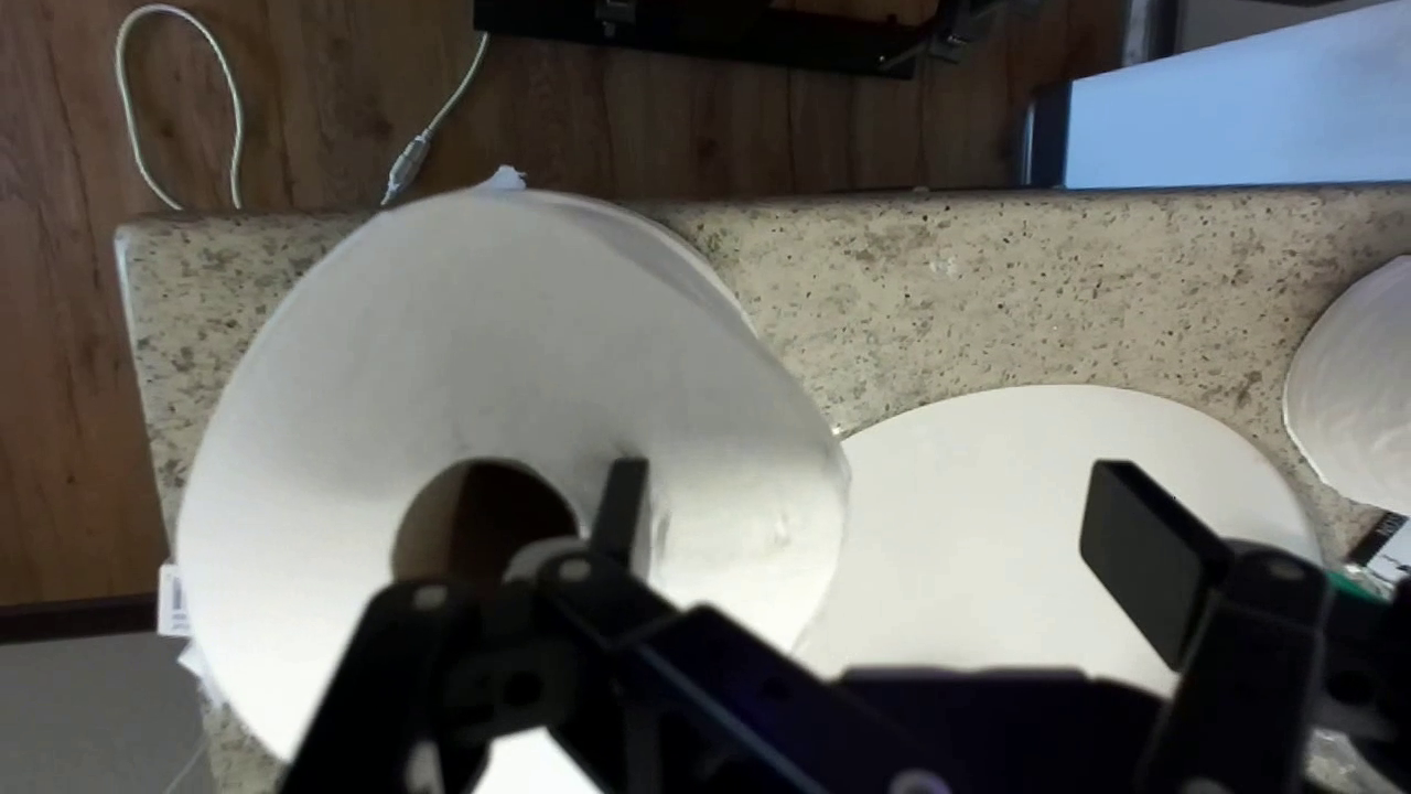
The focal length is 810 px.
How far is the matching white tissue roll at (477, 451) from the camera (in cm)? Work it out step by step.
Physical size ≈ 12.0 cm
Endpoints: (180, 518), (794, 381)
Apparent size = sqrt((794 - 180)^2 + (518 - 381)^2) = 629 px
Depth = focal length * physical size / apparent size = 810 * 12.0 / 629 = 15.5 cm
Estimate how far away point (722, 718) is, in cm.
8.2
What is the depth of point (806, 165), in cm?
122.7
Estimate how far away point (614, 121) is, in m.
1.176
